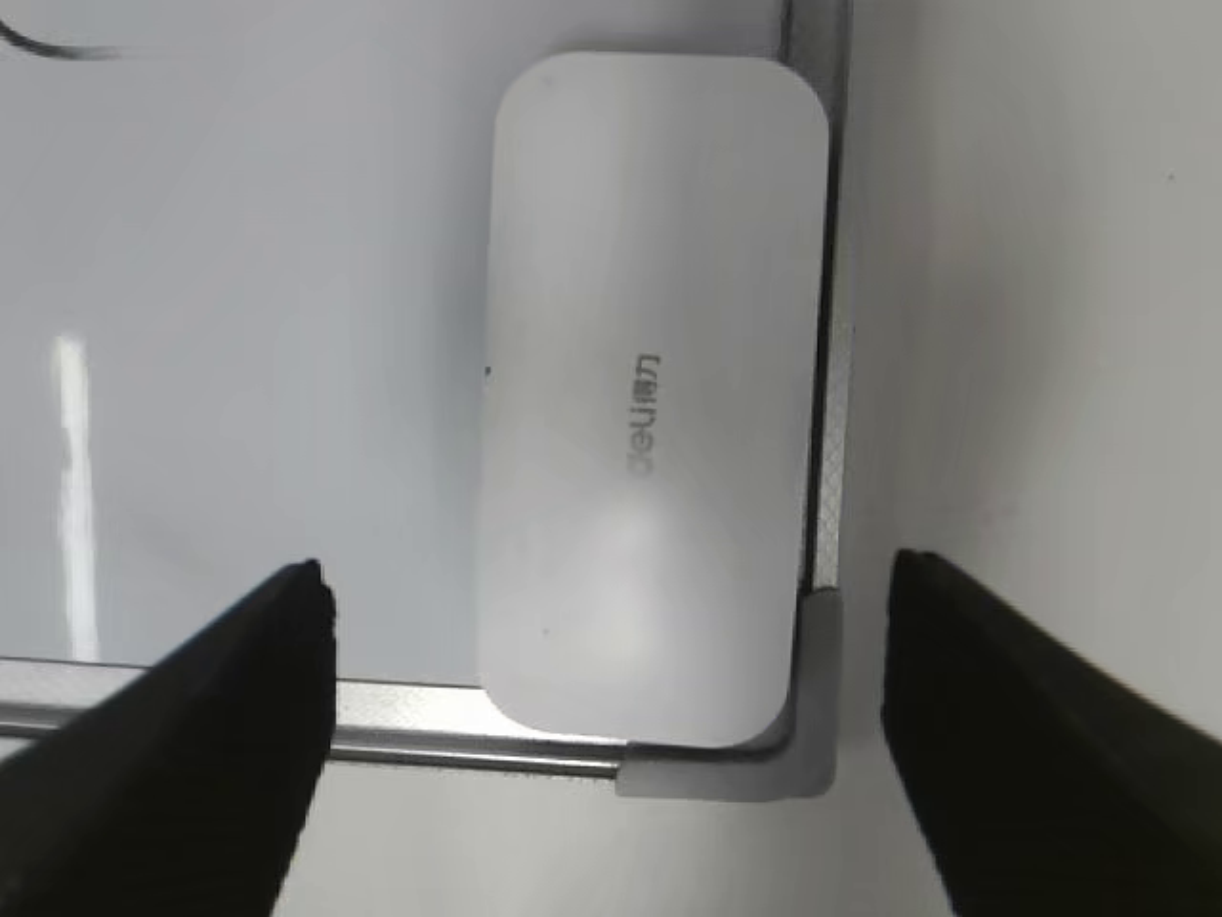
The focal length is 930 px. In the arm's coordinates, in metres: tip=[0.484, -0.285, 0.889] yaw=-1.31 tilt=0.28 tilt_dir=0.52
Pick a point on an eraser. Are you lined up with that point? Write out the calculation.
Eraser: at (650, 383)
Where the gripper would land: (622, 518)
Gap right in the picture ≈ 0.005 m
Gap up in the picture ≈ 0.025 m
Picture right, in the arm's axes = (cos(yaw), sin(yaw)) = (cos(-1.31), sin(-1.31)) = (0.258, -0.966)
Picture up, in the arm's axes = (-sin(yaw), cos(yaw)) = (0.966, 0.258)
Move = gap right × picture right + gap up × picture up = 0.005 × (0.258, -0.966) + 0.025 × (0.966, 0.258) = (0.025, 0.002) m
Goal = tip + move = (0.484, -0.285) + (0.025, 0.002) = (0.509, -0.283) m
Distance to move = √(0.025² + 0.002²) = 0.025 m
Lined up (within 0.02 m)? 0.025 ≥ 0.02, so no
